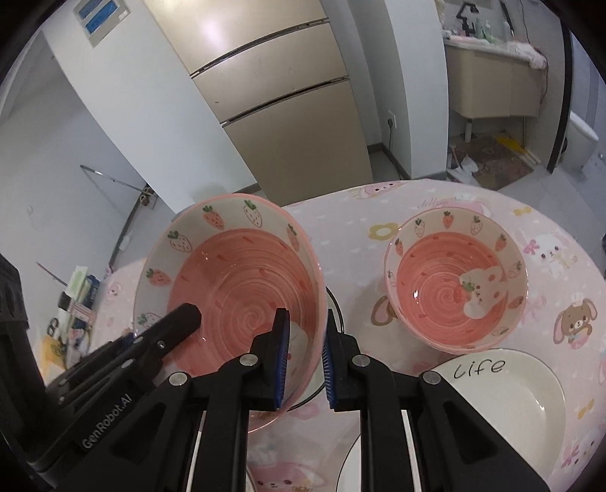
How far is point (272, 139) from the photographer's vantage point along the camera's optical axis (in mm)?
826

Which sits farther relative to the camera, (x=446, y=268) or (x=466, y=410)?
(x=446, y=268)

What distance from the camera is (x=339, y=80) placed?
653 mm

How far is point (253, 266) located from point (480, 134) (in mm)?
2006

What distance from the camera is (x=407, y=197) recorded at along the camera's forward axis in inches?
10.37

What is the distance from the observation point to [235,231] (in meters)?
0.136

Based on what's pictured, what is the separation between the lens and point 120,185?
220.4 centimetres

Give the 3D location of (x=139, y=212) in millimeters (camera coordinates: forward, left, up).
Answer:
(2412, 2086, 554)

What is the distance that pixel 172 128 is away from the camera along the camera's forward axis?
3.687ft

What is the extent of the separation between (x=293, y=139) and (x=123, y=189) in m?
2.702

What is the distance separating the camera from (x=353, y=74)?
3.288ft

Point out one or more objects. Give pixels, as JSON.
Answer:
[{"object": "dark-rimmed plate", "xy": [335, 315]}]

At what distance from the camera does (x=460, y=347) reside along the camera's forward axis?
118 mm

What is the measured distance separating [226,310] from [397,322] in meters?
0.145

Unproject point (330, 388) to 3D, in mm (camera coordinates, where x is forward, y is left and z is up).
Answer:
(70, -9, -46)

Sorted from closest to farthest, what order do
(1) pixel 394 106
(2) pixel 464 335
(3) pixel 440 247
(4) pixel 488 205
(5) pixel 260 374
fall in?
1. (5) pixel 260 374
2. (2) pixel 464 335
3. (3) pixel 440 247
4. (4) pixel 488 205
5. (1) pixel 394 106

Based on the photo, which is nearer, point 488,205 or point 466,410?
point 466,410

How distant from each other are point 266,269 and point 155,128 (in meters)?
1.543
